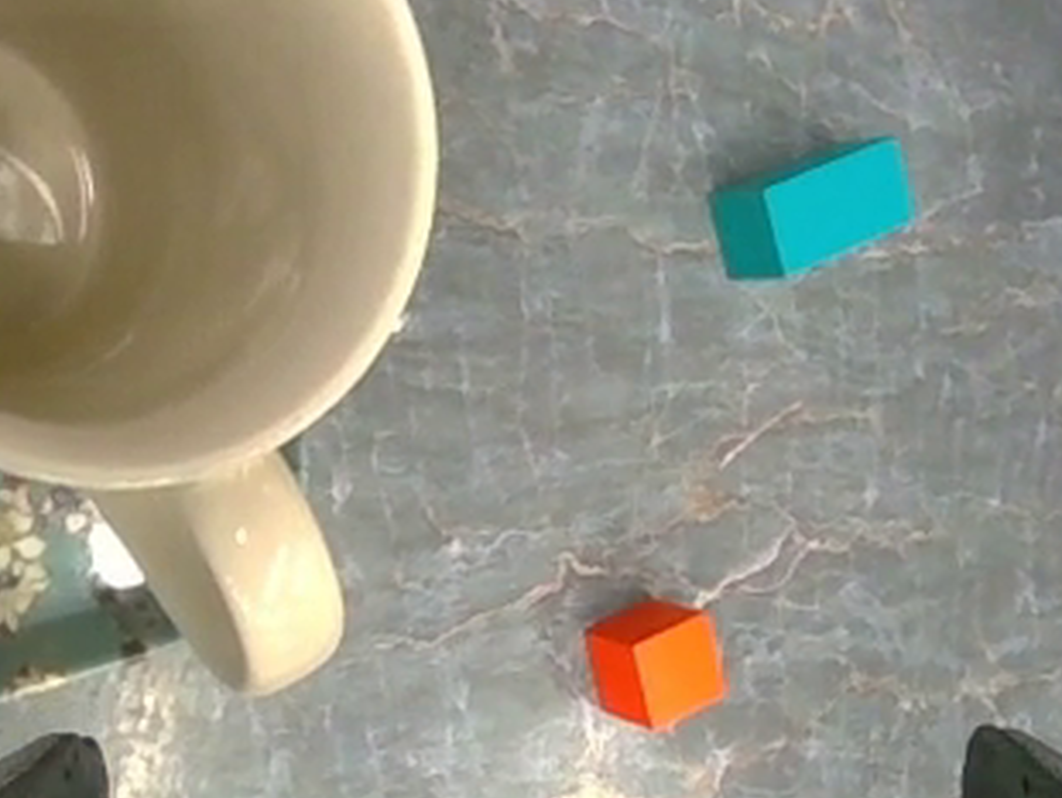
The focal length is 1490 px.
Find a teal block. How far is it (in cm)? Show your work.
Pixel: (810, 210)
Edge pixels: (720, 244), (904, 179)
Span in the image = sqrt((904 - 720)^2 + (244 - 179)^2) = 195 px
True span: about 5.5 cm
Distance = focal length * true span / span in the image = 1490 * 5.5 / 195 = 42.0 cm
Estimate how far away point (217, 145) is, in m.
0.255
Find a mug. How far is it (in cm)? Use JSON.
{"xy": [66, 80], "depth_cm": 29.2}
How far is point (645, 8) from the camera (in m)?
0.389
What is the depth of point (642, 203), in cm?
39.8
